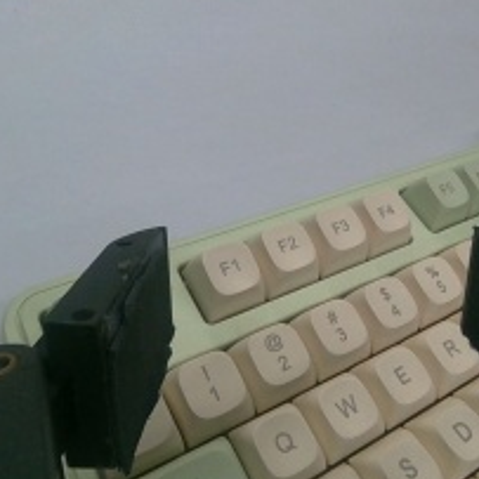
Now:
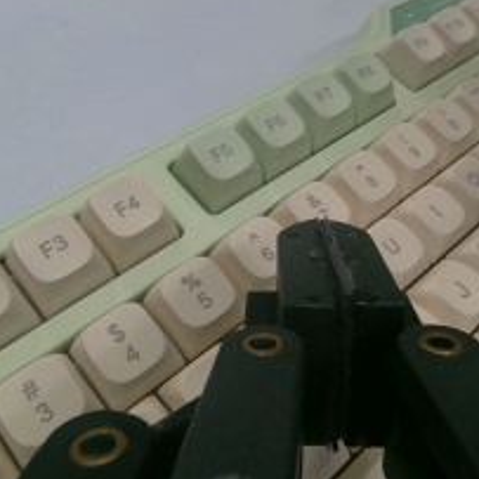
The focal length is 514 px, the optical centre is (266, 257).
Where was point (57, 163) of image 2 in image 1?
[281, 177]
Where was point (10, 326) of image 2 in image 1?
[308, 274]
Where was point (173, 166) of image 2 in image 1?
[403, 191]
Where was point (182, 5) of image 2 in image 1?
[369, 77]
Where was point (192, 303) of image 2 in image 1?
[433, 286]
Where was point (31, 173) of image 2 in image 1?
[262, 180]
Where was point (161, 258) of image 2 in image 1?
[400, 254]
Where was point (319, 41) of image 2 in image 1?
[477, 124]
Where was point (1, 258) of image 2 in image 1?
[300, 228]
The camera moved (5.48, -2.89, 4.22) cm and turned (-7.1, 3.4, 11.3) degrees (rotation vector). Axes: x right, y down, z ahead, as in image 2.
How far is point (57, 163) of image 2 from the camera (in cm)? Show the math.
Match in image 1: (281, 177)
Lens distortion: small
Corrected for the turn = (281, 177) rotated by (7.1, -3.4, -11.3) degrees = (228, 112)
Shift in x = 228 - 57 = 171 px
Pixels from centre = 228 - 266 = -38 px
Depth = (focal length × move right - pixels from centre × move ahead) / shift = (514 × 5.48 - (-38) × 4.22) / 171 = (2816.72 - (-160.36)) / 171 = 2977.08 / 171 = 17.4 cm
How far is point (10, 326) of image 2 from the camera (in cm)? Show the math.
Match in image 1: (308, 274)
Lens distortion: small
Corrected for the turn = (308, 274) rotated by (7.1, -3.4, -11.3) degrees = (274, 205)
Shift in x = 274 - 10 = 264 px
Pixels from centre = 274 - 266 = 8 px
Depth = (focal length × move right - pixels from centre × move ahead) / shift = (514 × 5.48 - 8 × 4.22) / 264 = (2816.72 - 33.76) / 264 = 2782.96 / 264 = 10.5 cm
